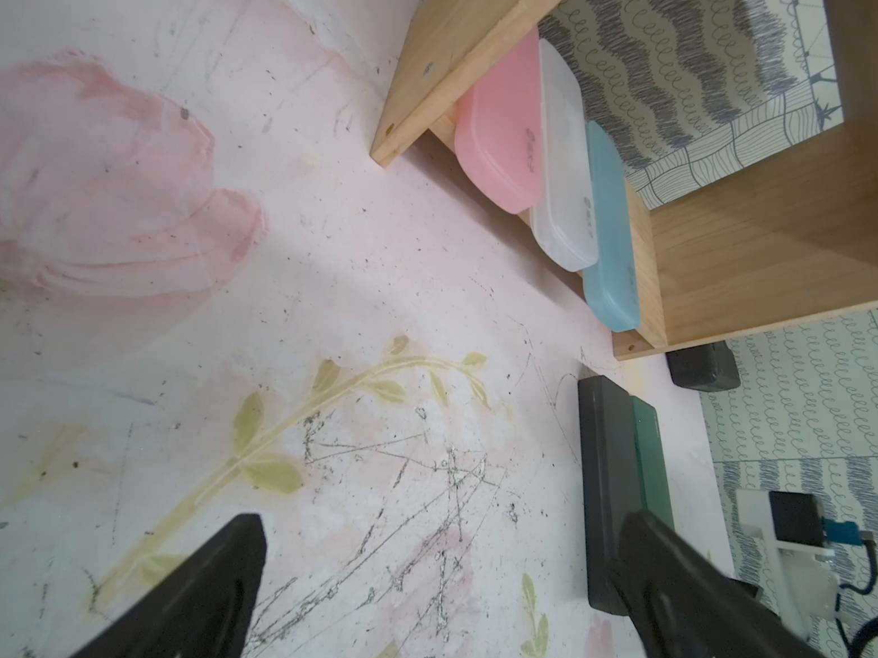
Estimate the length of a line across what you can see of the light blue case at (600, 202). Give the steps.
Physical size ≈ 21.6 cm
Edge pixels: (591, 121), (615, 331)
Size in the image = sqrt((615 - 591)^2 + (331 - 121)^2) = 211 px
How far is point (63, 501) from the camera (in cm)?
13.4
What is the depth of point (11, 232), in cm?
14.2
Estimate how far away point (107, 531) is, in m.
0.140
